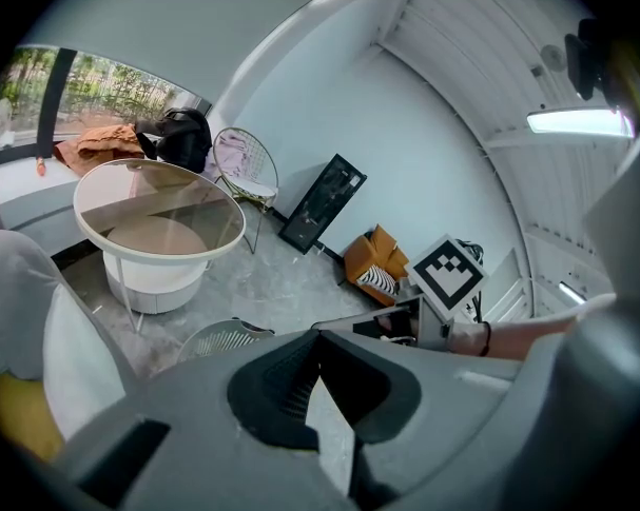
**Question:** the spot at (405, 197) further than 400 cm from cam
**Answer:** No.

**Question:** For the spot at (202, 205) and the basket at pixel (218, 339), how much farther from the camera is the first?
**Answer:** 24.5 cm.

**Question:** At what distance from the camera does the spot at (292, 296) appear?
**Answer:** 115.0 cm.

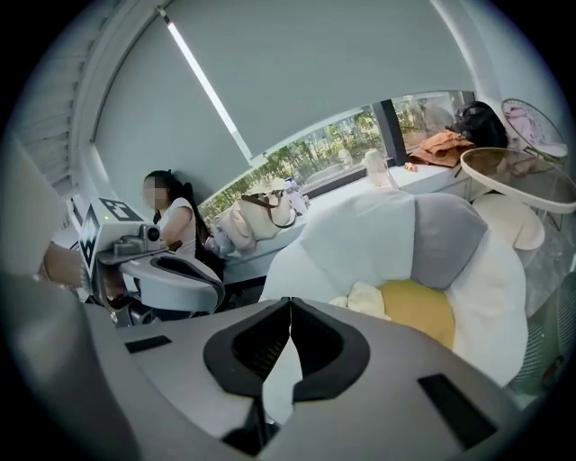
**Question:** the garment at pixel (366, 297) further than 80 cm from cam
**Answer:** No.

**Question:** For the spot at (256, 190) and the spot at (346, 147), how much farther from the camera is the first?
**Answer:** 27.0 cm.

**Question:** At what distance from the camera does the spot at (191, 163) appear?
**Answer:** 73.5 cm.

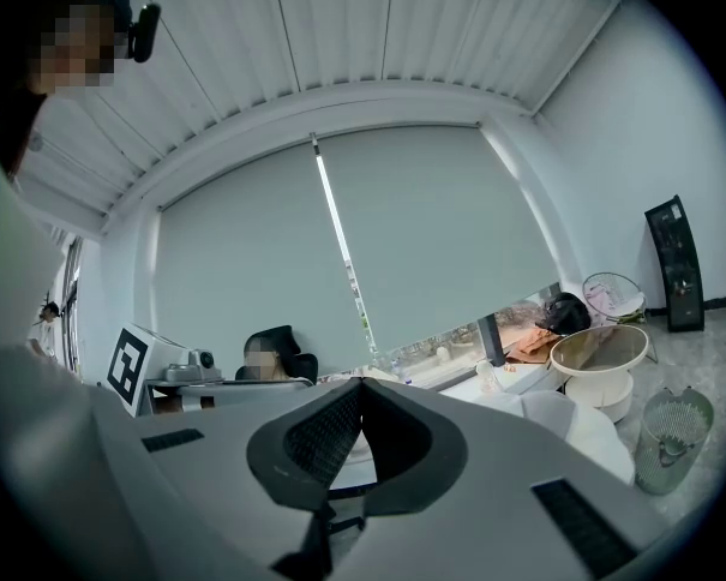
**Question:** the spot at (495, 243) further than 77 cm from cam
**Answer:** Yes.

**Question:** At what distance from the camera does the spot at (397, 219) appear?
**Answer:** 116.0 cm.

